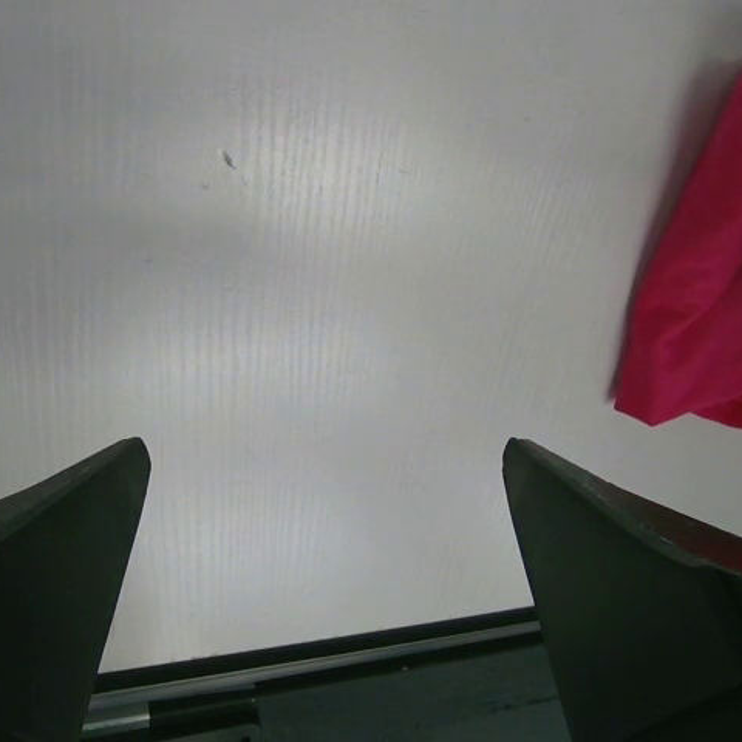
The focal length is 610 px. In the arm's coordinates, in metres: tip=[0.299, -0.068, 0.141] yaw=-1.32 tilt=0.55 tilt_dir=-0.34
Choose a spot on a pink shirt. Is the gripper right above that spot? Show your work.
Pink shirt: pixel (728, 308)
Going straight down, the gripper lands at: (212, 303)
Error right in the image ~ 0.274 m
Error up in the image ~ -0.021 m
Image right, in the arm's axes = (cos(yaw), sin(yaw)) = (cos(-1.32), sin(-1.32)) = (0.248, -0.969)
Image up, in the arm's axes = (-sin(yaw), cos(yaw)) = (0.969, 0.248)
Move = error right * image right + error up * image up = 0.274 * (0.248, -0.969) + (-0.021) * (0.969, 0.248) = (0.048, -0.271) m
Target = tip + move = (0.299, -0.068) + (0.048, -0.271) = (0.347, -0.339) m
Length of the move = sqrt(0.048**2 + (-0.271)**2) = 0.275 m
Lined up (within 0.02 m)? 0.275 >= 0.02, so no
